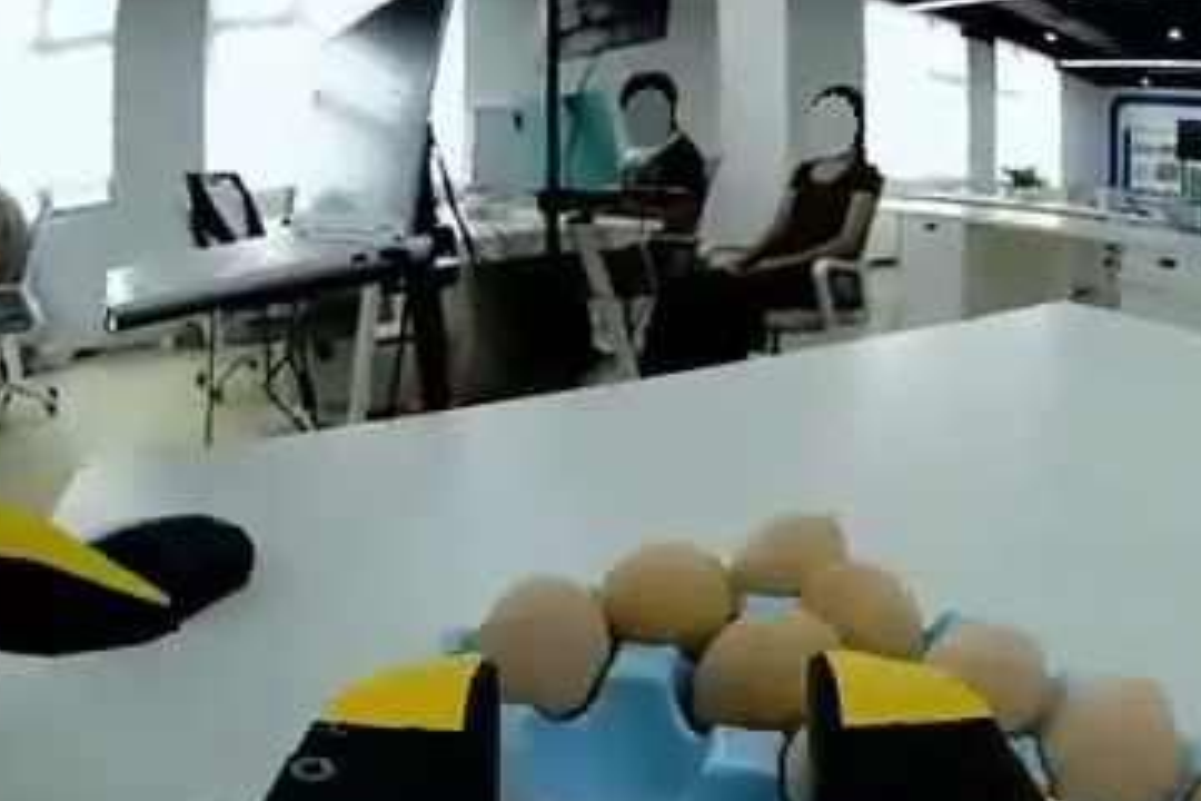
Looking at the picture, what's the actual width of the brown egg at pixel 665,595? 4.1 centimeters
